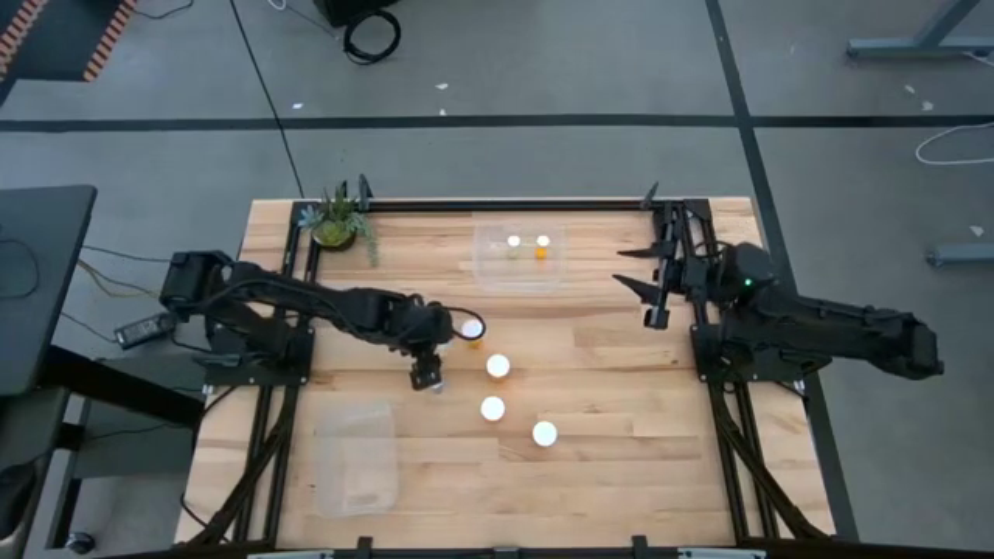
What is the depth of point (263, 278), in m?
0.686
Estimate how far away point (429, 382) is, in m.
0.883
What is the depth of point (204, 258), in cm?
69.4
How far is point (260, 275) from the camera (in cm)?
68.5
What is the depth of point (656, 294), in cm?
79.0
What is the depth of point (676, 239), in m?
0.797
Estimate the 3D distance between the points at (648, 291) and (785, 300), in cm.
22.3
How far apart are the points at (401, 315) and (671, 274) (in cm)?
45.0
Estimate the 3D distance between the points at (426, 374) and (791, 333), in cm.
65.3
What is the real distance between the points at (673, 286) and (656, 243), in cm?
7.9
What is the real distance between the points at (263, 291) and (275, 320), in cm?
24.9
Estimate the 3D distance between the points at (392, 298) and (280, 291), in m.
0.178
